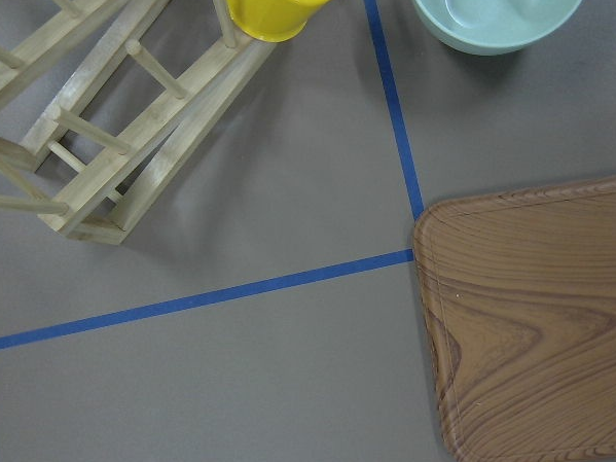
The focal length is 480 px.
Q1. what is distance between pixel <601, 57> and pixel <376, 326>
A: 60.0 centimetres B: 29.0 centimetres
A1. B

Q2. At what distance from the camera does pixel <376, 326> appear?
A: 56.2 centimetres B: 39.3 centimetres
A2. B

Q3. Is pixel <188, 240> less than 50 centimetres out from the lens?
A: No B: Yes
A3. B

